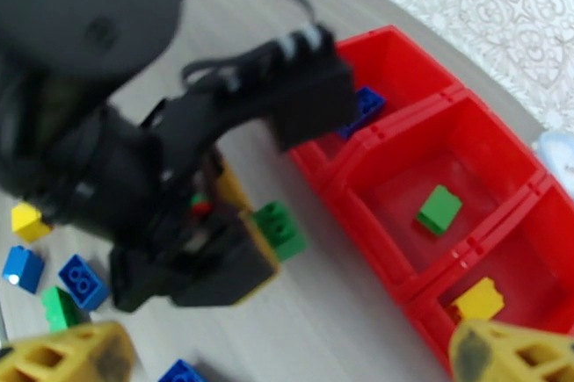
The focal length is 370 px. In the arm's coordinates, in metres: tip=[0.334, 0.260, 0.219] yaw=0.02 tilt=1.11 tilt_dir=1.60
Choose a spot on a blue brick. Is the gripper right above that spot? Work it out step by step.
Blue brick: pixel (84, 285)
Going straight down, the gripper lands at: (304, 380)
Error right in the image ≈ -0.206 m
Error up in the image ≈ 0.066 m
Image right, in the arm's axes = (cos(yaw), sin(yaw)) = (cos(0.02), sin(0.02)) = (1.000, 0.020)
Image up, in the arm's axes = (-sin(yaw), cos(yaw)) = (-0.020, 1.000)
Move = error right × image right + error up × image up = -0.206 × (1.000, 0.020) + 0.066 × (-0.020, 1.000) = (-0.207, 0.062) m
New position = tip + move = (0.334, 0.260) + (-0.207, 0.062) = (0.127, 0.322) m
Length of the move = √((-0.207)² + 0.062²) = 0.216 m
Lined up (within 0.02 m)? 0.216 ≥ 0.02, so no
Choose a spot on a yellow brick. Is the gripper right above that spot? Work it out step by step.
Yellow brick: pixel (26, 219)
Going straight down, the gripper lands at: (304, 380)
Error right in the image ≈ -0.292 m
Error up in the image ≈ 0.121 m
Image right, in the arm's axes = (cos(yaw), sin(yaw)) = (cos(0.02), sin(0.02)) = (1.000, 0.020)
Image up, in the arm's axes = (-sin(yaw), cos(yaw)) = (-0.020, 1.000)
Move = error right × image right + error up × image up = -0.292 × (1.000, 0.020) + 0.121 × (-0.020, 1.000) = (-0.294, 0.115) m
New position = tip + move = (0.334, 0.260) + (-0.294, 0.115) = (0.040, 0.375) m
Length of the move = √((-0.294)² + 0.115²) = 0.316 m
Lined up (within 0.02 m)? 0.316 ≥ 0.02, so no
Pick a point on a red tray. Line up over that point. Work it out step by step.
Red tray: pixel (390, 65)
Going straight down, the gripper lands at: (304, 380)
Error right in the image ≈ 0.107 m
Error up in the image ≈ 0.326 m
Image right, in the arm's axes = (cos(yaw), sin(yaw)) = (cos(0.02), sin(0.02)) = (1.000, 0.020)
Image up, in the arm's axes = (-sin(yaw), cos(yaw)) = (-0.020, 1.000)
Move = error right × image right + error up × image up = 0.107 × (1.000, 0.020) + 0.326 × (-0.020, 1.000) = (0.100, 0.328) m
New position = tip + move = (0.334, 0.260) + (0.100, 0.328) = (0.434, 0.588) m
Length of the move = √(0.100² + 0.328²) = 0.343 m
Already lined up (within 0.02 m)? 0.343 ≥ 0.02, so no
